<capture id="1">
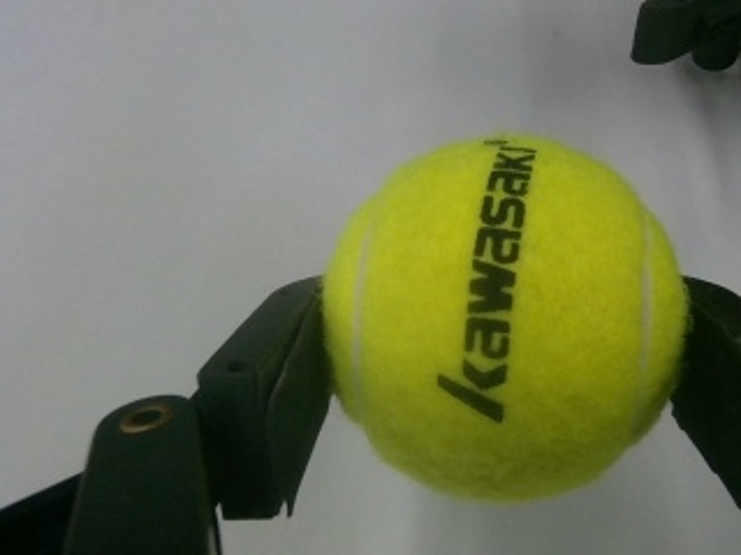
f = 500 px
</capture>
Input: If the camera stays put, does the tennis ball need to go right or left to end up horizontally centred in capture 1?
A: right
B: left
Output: B
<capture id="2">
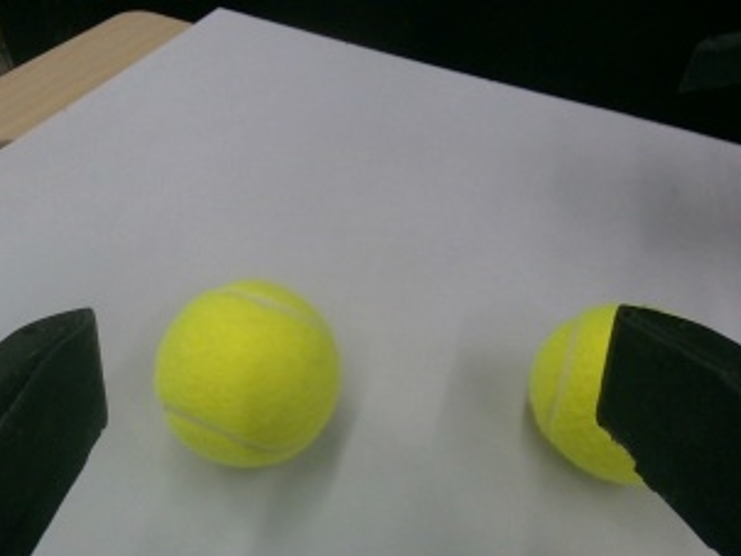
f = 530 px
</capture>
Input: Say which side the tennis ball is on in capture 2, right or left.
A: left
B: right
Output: A
